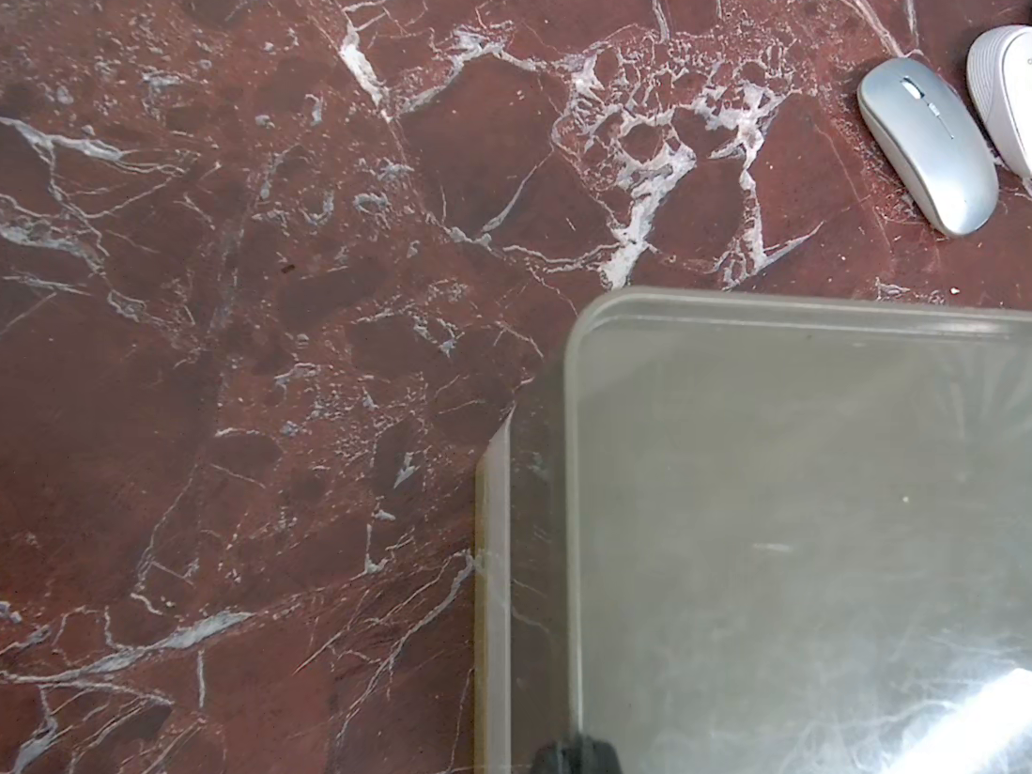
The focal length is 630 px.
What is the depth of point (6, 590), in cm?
26.1
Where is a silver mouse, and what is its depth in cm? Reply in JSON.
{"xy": [916, 115], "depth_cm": 37.8}
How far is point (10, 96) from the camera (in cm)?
29.1
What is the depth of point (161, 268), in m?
0.29
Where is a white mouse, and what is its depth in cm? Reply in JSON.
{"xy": [1022, 91], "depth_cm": 39.4}
